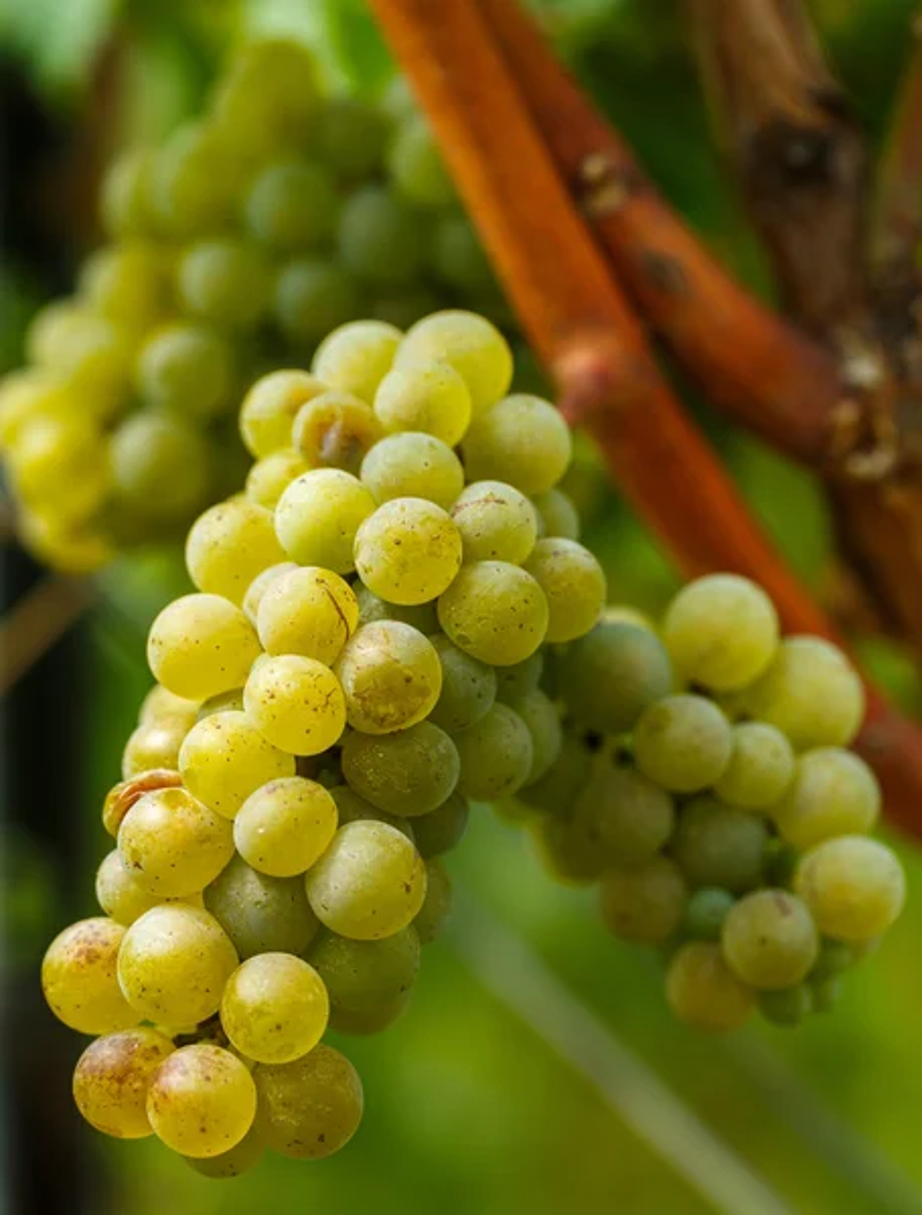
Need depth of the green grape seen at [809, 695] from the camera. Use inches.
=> 12.9
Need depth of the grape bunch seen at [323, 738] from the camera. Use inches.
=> 10.8
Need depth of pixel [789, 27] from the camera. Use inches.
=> 15.8
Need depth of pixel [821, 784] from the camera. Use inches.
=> 12.6
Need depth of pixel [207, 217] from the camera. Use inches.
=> 16.4
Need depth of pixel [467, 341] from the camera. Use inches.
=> 12.3
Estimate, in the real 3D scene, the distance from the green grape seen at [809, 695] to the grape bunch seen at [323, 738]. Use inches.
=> 3.4
